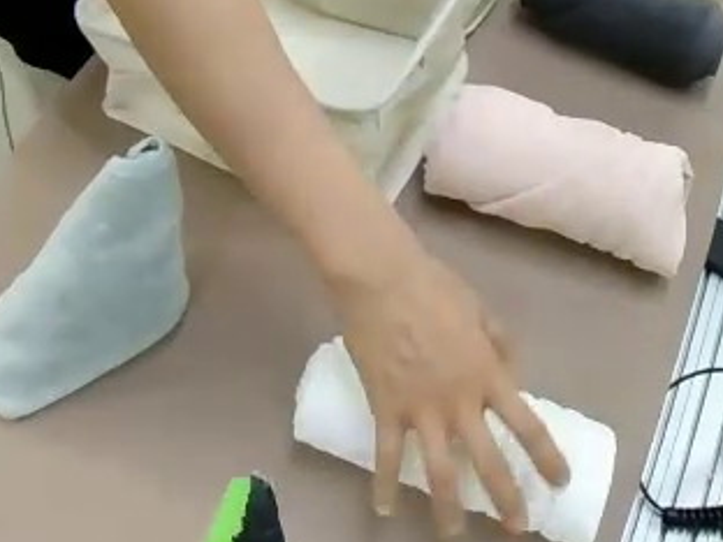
Is point x=200, y=445 nearer to the camera than the white roll @ x=561, y=487, or the other way round?
white roll @ x=561, y=487

between point x=471, y=123 and point x=221, y=28 which is further from camera
point x=471, y=123

What is the true 3D distance from point x=154, y=19 to the white roll @ x=561, y=487 (mm)? Number only.
380

what depth is point x=471, y=302 at
Report lengths in mm. Number only.
499

Could you estimate how far point x=214, y=293 is from the camera (mm)? Number only.
653

From the camera's point of view, how much farther is point x=506, y=538 than point x=154, y=19 (mm)? Number only.
90

If you measured straight from point x=200, y=445 to point x=221, y=28 with a ruler, what would you get (mm)? Number only.
295

